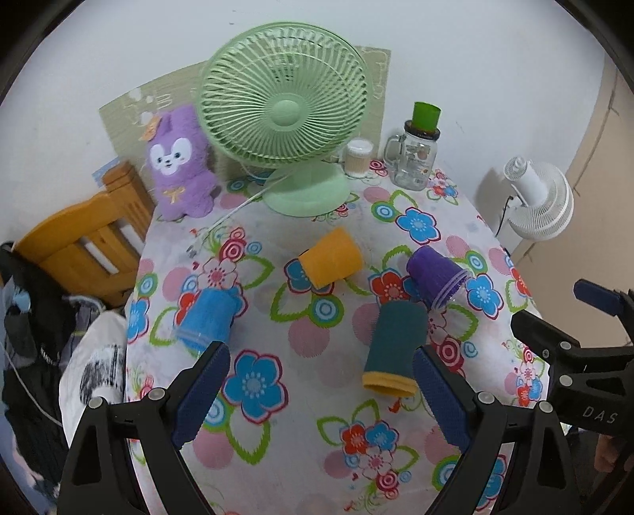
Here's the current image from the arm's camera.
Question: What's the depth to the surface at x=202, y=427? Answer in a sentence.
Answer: The distance from the camera to the surface at x=202, y=427 is 9.5 in.

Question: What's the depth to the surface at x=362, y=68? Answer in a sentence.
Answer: The distance from the camera to the surface at x=362, y=68 is 8.0 in.

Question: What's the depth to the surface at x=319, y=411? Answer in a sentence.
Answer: The distance from the camera to the surface at x=319, y=411 is 10.2 in.

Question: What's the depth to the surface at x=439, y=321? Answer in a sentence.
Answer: The distance from the camera to the surface at x=439, y=321 is 12.5 in.

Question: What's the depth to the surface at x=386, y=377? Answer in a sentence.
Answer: The distance from the camera to the surface at x=386, y=377 is 9.0 in.

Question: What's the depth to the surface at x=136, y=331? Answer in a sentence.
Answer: The distance from the camera to the surface at x=136, y=331 is 12.1 in.

